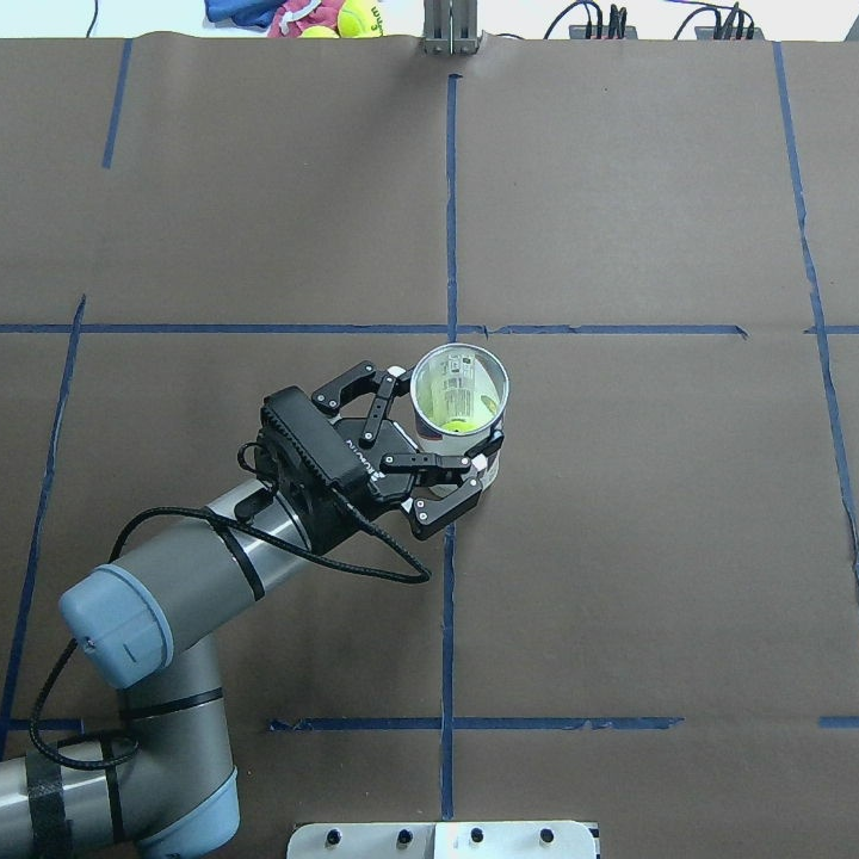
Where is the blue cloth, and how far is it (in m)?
(257, 16), 1.176 m
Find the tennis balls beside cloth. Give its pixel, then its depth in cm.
(356, 18), 111.3 cm
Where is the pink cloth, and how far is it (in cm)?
(291, 18), 115.8 cm
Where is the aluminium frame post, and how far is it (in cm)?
(450, 26), 99.2 cm
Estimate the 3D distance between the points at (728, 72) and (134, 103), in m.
0.718
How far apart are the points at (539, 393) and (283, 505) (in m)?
0.373
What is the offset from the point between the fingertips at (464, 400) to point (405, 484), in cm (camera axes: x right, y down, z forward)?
-4.4, 6.5, -5.9
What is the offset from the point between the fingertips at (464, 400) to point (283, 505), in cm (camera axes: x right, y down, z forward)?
-12.4, 7.6, -10.4
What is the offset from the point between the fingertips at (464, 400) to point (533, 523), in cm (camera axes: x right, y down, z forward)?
6.7, 11.6, 14.3
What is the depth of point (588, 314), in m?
0.902
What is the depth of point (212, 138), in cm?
98.3
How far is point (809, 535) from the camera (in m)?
0.821
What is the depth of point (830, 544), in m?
0.818
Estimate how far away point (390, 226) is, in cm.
94.3
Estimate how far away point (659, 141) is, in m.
0.986
